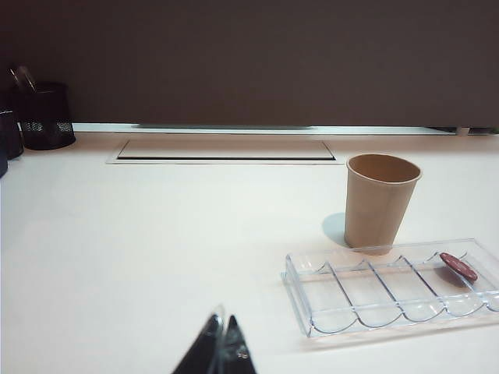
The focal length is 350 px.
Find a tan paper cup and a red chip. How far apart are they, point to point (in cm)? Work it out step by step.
Tan paper cup: pixel (381, 199), depth ≈ 34.2 cm
Red chip: pixel (458, 266), depth ≈ 34.7 cm
Gap across the image ≈ 10.0 cm
Depth gap = 34.7 − 34.2 = 0.5 cm
Total distance = √(gap across the image² + depth gap²) = √(10.0² + 0.5²) = 10.0 cm
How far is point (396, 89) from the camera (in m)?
0.69
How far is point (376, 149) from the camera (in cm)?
67.3
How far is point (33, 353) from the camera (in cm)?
26.2
